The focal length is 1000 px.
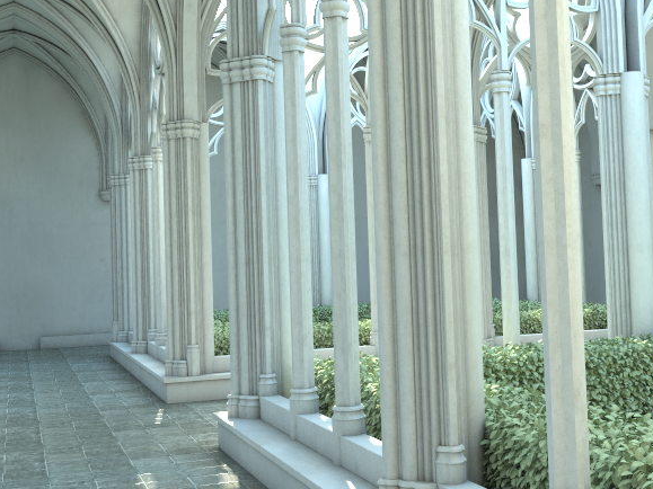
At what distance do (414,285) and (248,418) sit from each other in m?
4.74

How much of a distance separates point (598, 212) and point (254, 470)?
19827mm

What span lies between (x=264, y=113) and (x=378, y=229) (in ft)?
14.9

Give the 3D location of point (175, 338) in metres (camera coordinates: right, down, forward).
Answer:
(-2.18, 1.36, 14.84)

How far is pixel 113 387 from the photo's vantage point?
1697cm

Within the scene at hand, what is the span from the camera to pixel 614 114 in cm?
1181

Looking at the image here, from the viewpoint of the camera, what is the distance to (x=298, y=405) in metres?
8.91

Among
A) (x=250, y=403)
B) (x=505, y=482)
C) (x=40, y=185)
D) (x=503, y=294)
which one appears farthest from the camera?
(x=40, y=185)

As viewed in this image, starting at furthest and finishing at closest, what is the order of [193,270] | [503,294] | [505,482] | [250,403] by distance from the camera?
[193,270]
[503,294]
[250,403]
[505,482]

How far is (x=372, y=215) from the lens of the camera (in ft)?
51.9

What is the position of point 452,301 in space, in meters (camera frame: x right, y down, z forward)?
(0.75, 0.34, 5.91)

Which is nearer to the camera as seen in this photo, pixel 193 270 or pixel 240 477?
pixel 240 477

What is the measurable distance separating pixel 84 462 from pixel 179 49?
678 cm

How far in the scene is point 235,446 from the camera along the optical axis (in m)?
10.0

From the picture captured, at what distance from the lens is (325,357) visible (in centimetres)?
1551

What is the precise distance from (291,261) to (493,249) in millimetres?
22060

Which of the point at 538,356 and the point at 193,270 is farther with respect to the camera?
the point at 193,270

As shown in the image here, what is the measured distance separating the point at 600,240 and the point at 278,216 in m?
18.3

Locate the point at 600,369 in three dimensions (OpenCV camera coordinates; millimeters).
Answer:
(2910, 1327, 10476)

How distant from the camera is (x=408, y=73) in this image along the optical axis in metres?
6.03

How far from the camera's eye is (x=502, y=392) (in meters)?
7.41

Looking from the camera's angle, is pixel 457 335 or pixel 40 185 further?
pixel 40 185

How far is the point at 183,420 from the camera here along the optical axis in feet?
42.1
